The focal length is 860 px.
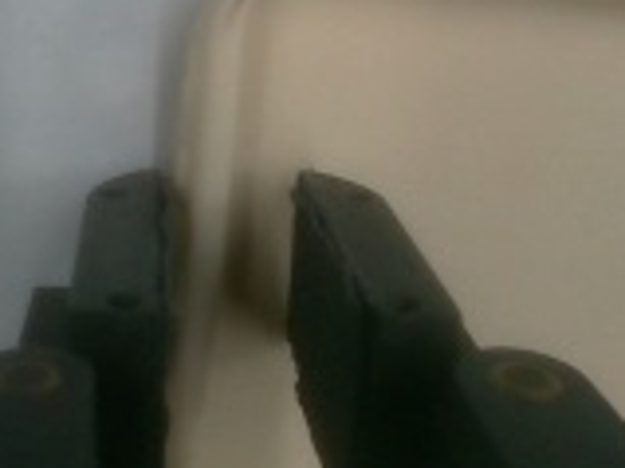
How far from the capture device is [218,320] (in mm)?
98

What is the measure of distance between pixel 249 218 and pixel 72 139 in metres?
0.026

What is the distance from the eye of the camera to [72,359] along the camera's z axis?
0.066 m

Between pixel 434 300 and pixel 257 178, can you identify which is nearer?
pixel 434 300

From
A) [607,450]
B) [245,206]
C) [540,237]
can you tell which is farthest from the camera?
[540,237]

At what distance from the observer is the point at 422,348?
0.073m

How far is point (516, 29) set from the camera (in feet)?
0.386

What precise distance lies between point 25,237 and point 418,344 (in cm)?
5.6

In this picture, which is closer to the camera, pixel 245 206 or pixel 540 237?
pixel 245 206

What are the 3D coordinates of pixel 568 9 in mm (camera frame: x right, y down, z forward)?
(33, -30, 119)

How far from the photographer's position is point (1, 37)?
99 millimetres

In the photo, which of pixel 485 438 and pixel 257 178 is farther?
pixel 257 178

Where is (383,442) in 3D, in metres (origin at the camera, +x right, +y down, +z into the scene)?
(0.005, 0.017, 0.075)

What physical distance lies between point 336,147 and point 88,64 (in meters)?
0.033

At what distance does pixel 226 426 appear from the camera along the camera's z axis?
10.2 cm

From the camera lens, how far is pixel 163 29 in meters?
0.105

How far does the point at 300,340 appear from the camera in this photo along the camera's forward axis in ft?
0.300

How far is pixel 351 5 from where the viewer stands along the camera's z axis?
110 millimetres

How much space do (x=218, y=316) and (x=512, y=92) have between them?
51 millimetres

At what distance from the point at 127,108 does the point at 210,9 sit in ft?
0.053

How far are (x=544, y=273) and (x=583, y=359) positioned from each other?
0.049 ft

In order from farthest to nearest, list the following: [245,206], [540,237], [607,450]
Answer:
1. [540,237]
2. [245,206]
3. [607,450]

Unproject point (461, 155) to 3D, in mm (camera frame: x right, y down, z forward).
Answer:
(19, -11, 119)
